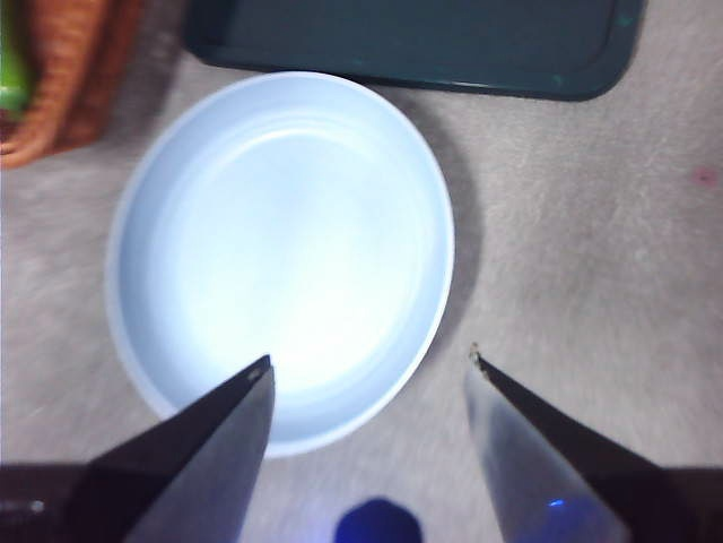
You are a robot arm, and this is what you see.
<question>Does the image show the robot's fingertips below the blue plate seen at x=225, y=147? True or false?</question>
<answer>True.</answer>
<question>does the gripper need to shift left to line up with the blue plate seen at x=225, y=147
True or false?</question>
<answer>True.</answer>
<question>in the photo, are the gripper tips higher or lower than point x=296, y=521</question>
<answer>Higher.</answer>
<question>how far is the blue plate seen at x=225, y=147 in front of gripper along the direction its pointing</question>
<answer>Approx. 21.9 centimeters.</answer>
